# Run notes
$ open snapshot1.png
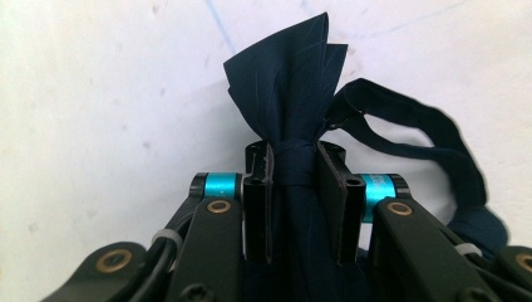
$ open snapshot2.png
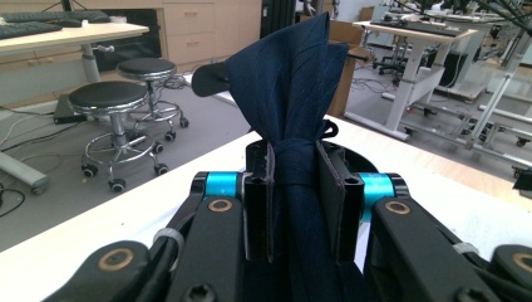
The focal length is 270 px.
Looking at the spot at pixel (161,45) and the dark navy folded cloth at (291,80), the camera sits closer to the dark navy folded cloth at (291,80).
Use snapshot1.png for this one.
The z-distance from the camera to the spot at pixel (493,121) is 133 mm.
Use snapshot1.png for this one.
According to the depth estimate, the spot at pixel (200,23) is 155 mm from the camera.
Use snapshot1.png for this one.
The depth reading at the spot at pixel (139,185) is 123 mm.
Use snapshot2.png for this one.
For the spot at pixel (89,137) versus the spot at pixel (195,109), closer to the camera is the spot at pixel (89,137).
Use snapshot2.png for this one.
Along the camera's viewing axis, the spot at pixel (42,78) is 1429 mm out.
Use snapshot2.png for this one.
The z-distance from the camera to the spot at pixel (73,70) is 1540 mm.
